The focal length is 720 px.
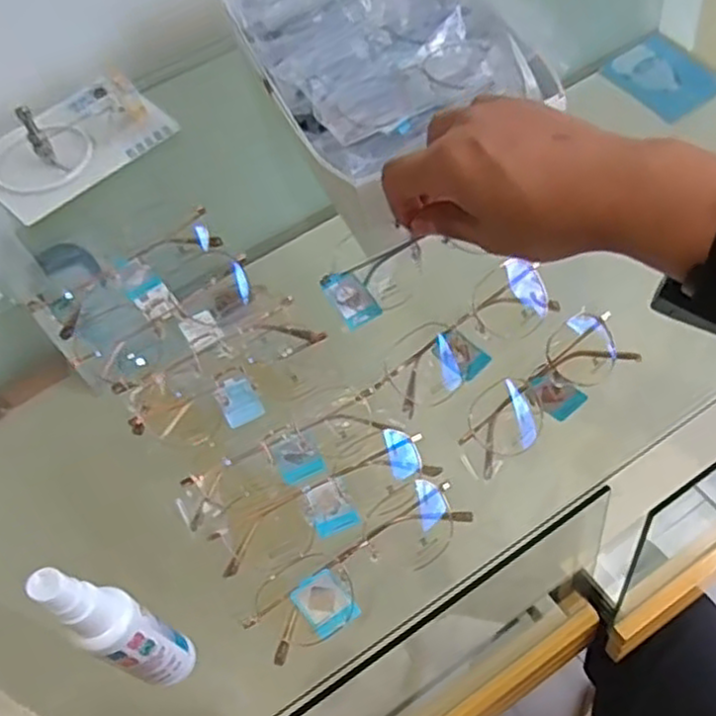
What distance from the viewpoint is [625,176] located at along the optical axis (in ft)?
1.168

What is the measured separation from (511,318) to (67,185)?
37.7 cm

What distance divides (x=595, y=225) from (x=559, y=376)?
10.1cm

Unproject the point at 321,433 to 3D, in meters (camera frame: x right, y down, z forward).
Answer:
(-0.019, 0.051, 0.451)

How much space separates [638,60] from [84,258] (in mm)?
706

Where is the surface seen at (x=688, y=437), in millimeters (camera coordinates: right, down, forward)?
(303, 73, 614)

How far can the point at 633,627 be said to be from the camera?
536 mm

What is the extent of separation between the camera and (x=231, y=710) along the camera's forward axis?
54.7 centimetres

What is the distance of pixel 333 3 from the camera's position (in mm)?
605

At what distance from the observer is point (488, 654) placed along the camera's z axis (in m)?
0.566

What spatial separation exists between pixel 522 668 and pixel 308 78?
0.479 meters

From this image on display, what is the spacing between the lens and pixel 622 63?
0.972 metres

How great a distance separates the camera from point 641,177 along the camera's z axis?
0.352 metres

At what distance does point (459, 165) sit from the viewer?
0.394 metres

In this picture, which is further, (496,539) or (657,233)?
(496,539)

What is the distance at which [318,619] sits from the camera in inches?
14.71

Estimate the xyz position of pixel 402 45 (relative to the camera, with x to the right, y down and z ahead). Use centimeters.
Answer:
(3.8, -20.9, 56.2)

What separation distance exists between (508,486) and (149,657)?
1.222 ft

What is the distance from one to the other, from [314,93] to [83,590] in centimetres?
37.5
